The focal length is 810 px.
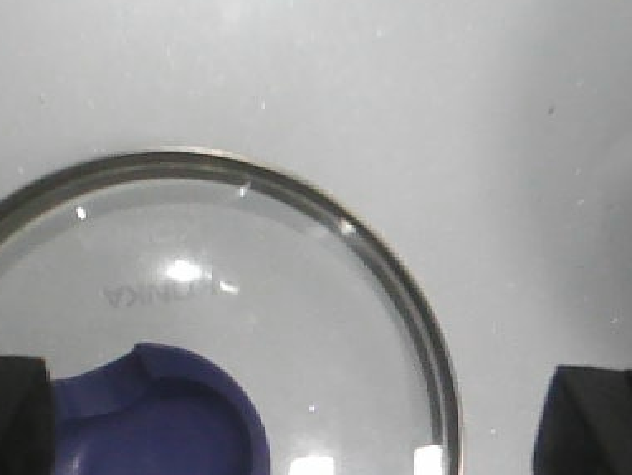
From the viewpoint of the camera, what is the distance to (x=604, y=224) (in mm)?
256

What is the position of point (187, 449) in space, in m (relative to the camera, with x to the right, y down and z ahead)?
(-0.031, 0.051, 0.197)

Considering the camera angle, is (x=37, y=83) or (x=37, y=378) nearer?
(x=37, y=378)

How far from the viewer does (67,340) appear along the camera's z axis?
0.247 metres

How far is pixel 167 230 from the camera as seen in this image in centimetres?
25.1

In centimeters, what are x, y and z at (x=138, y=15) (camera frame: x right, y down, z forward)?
(-5.6, -7.0, 25.6)

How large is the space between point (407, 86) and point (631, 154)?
0.073m

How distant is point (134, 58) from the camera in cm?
25.5

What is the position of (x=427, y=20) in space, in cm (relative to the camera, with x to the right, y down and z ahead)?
(3.5, -6.9, 25.9)

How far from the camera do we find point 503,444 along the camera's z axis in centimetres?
24.9

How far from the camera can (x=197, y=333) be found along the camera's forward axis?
0.249 meters

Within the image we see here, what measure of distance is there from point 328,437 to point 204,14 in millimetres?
137

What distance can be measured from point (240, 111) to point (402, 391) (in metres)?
0.100

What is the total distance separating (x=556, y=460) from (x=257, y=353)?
0.498 feet

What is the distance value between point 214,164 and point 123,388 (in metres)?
0.084

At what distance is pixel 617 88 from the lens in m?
0.260

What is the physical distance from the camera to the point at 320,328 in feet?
0.821

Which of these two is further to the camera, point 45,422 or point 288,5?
point 288,5

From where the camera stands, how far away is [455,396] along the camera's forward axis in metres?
0.247

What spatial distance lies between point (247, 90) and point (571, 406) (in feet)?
0.575
